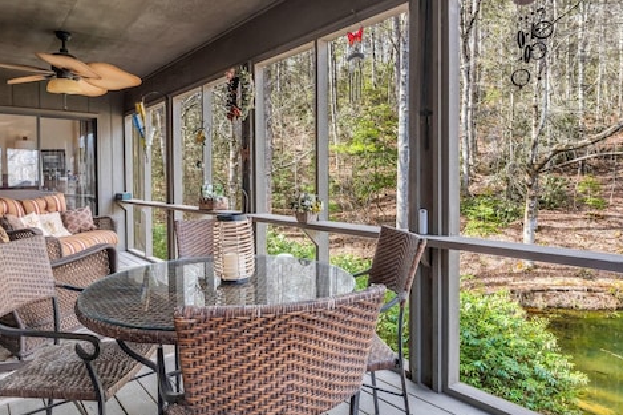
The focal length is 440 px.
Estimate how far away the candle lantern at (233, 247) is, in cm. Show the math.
Endpoints: (232, 213), (235, 281)
Physical size ≈ 28.5 cm
Size in pixels = √((235 - 232)² + (281 - 213)²) = 68 px
Depth = focal length · physical size / size in pixels = 440 · 28.5 / 68 = 184.4 cm
